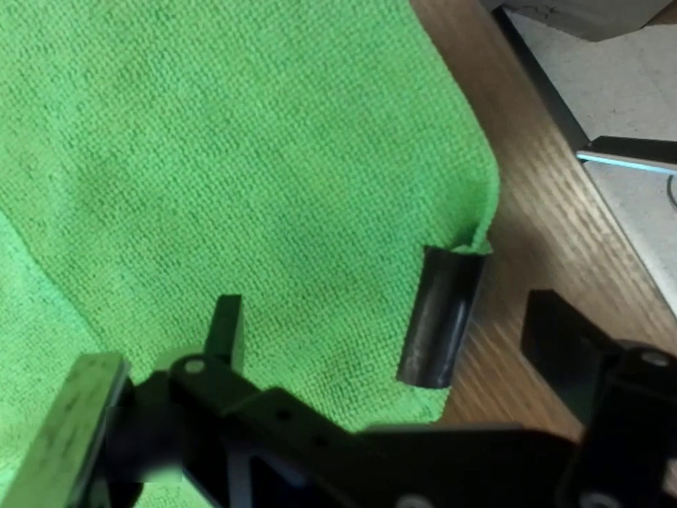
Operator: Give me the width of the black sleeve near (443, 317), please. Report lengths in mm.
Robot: I'd put it at 17 millimetres.
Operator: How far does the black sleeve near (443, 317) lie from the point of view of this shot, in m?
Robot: Approximately 0.161 metres.
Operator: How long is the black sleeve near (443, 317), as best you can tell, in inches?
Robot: Around 1.8 inches, longest side.
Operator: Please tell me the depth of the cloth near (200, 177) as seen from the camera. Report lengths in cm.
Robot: Estimated at 17.4 centimetres.
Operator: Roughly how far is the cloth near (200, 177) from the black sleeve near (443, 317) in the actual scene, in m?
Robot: Estimated: 0.091 metres.
